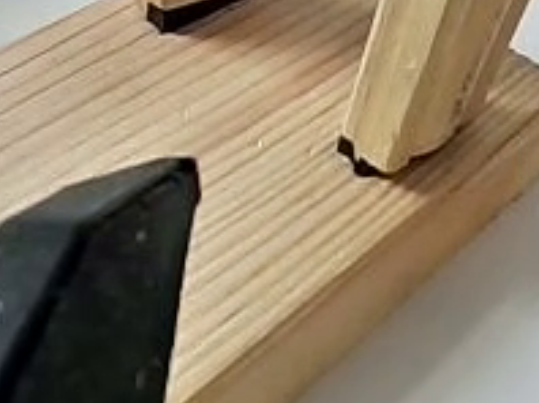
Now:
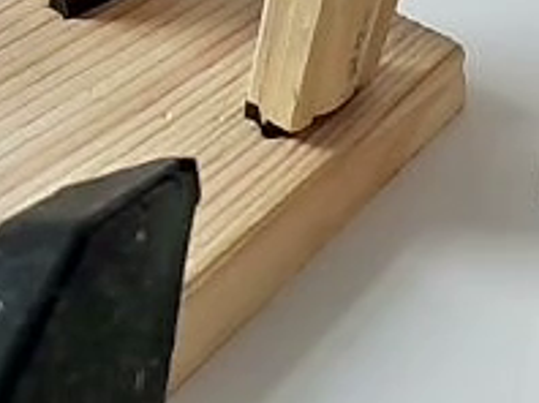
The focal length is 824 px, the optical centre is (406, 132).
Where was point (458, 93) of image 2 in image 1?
out of view
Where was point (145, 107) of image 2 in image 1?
[236, 134]
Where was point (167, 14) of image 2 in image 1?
[263, 34]
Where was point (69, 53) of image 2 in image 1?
[162, 70]
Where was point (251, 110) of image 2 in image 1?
[345, 145]
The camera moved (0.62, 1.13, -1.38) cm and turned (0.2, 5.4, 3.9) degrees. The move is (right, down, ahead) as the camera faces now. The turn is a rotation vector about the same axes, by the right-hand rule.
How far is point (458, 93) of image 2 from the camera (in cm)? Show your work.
Same point in image 1: out of view, so can't triangulate
Depth ~ 24.4 cm
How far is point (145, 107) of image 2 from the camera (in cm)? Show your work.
Same point in image 1: (236, 134)
Lens distortion: small
With the camera's turn undone = (236, 134) rotated by (-0.2, -5.4, -3.9) degrees = (154, 151)
Parallax in y = 151 - 107 = 44 px
Pixels from centre = 151 - 132 = 19 px
Depth = (focal length * move down - pixels from centre * move ahead) / parallax = (824 * 1.13 - 19 * (-1.38)) / 44 = (931.12 - (-26.22)) / 44 = 957.34 / 44 = 21.8 cm
